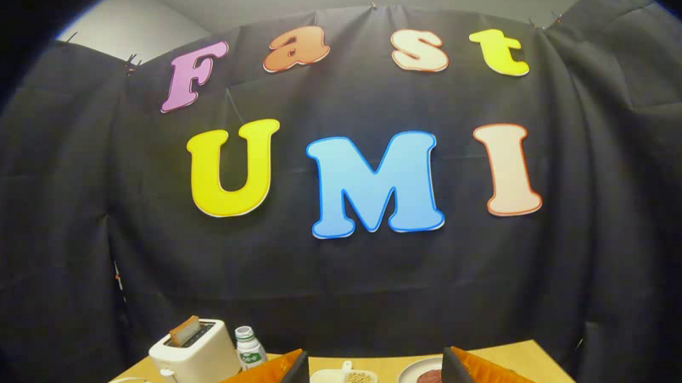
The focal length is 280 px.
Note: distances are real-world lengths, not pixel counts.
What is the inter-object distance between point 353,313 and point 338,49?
3.041 feet

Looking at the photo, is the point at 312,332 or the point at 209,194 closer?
the point at 312,332

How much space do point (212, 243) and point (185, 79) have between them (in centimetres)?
72.0

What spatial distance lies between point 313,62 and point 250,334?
2.836 ft

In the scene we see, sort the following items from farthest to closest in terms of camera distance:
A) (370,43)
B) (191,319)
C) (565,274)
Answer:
(370,43)
(565,274)
(191,319)

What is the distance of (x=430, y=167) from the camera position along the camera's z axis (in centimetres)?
71.1

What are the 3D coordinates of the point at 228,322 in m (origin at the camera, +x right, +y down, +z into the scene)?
(-0.367, 0.435, 0.720)

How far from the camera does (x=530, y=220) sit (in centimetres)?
63.9

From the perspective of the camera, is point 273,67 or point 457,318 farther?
point 273,67

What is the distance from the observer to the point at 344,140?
2.461ft

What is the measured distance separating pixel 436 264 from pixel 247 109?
0.760 meters

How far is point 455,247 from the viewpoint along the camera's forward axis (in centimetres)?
67.0

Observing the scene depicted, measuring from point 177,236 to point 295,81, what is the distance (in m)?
0.646

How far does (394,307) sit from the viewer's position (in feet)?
2.206

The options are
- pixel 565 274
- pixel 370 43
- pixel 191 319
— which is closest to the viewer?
pixel 191 319

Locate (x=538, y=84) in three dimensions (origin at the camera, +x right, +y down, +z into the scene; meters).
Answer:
(0.619, -0.462, 0.697)

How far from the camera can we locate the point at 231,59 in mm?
845

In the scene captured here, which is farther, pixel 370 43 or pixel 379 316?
pixel 370 43

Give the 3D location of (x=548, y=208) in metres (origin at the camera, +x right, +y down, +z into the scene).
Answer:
(0.583, 0.025, 0.634)

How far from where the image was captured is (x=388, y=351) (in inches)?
25.79

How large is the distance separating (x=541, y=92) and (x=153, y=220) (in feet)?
4.414

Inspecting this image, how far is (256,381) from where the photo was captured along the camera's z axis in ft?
0.295

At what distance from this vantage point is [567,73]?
650 mm
